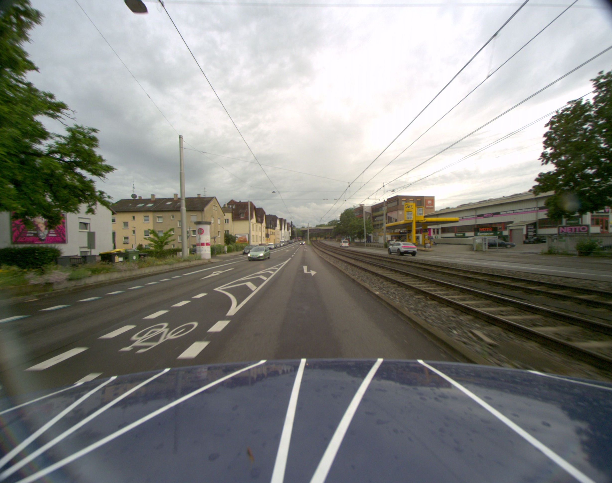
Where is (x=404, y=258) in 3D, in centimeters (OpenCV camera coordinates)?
(940, 162, 2177)

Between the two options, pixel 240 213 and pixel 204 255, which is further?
pixel 240 213

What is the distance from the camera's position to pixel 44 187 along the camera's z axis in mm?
12572

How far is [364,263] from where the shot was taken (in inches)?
758

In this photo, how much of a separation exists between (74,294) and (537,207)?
67294 millimetres

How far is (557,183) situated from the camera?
15.8m

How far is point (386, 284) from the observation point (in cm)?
990

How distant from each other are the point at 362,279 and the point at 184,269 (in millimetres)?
13511

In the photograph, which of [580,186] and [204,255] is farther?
[204,255]

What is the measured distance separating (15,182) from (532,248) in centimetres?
5108

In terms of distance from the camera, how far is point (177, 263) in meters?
17.1

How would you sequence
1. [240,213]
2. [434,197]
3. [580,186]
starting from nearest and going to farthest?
[580,186] < [240,213] < [434,197]

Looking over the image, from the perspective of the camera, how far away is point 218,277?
12.3m

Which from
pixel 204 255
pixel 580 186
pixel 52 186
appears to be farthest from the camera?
pixel 204 255

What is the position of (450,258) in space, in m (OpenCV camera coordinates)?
(14.68, 1.78, 23.20)

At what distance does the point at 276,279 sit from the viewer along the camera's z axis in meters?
11.0

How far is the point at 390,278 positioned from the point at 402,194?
73.7 metres

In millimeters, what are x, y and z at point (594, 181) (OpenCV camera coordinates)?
(18375, -3794, 14697)

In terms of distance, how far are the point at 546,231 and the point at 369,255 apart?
42056mm

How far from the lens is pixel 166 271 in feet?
50.1

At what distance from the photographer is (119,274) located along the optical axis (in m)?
11.7

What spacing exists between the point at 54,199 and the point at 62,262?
3.58 metres

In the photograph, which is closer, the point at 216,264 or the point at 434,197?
the point at 216,264
